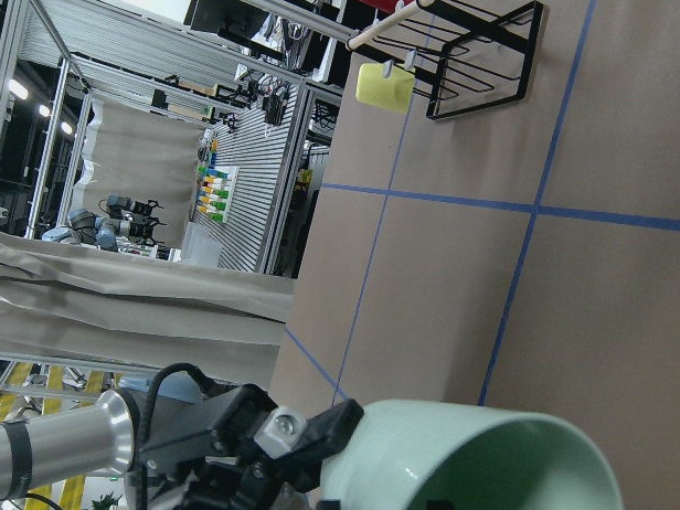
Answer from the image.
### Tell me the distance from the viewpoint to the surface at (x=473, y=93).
0.78m.

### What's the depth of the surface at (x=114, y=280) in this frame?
1.71m.

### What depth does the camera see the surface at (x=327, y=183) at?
1.31m.

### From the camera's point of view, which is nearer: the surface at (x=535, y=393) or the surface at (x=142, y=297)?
The surface at (x=535, y=393).

